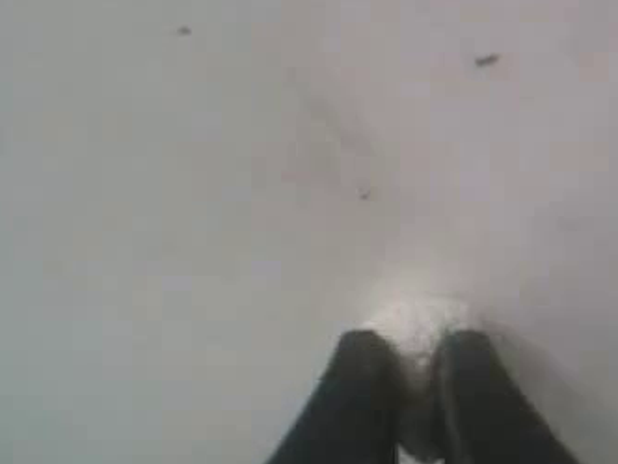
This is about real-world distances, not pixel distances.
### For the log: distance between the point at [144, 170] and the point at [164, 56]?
0.017 m

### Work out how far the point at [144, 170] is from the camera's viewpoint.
0.130 m

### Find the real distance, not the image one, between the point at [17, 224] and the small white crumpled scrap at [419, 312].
0.060 m

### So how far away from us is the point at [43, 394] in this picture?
0.154 m

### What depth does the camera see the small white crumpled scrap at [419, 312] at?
0.127 m

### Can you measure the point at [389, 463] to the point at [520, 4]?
0.054 m

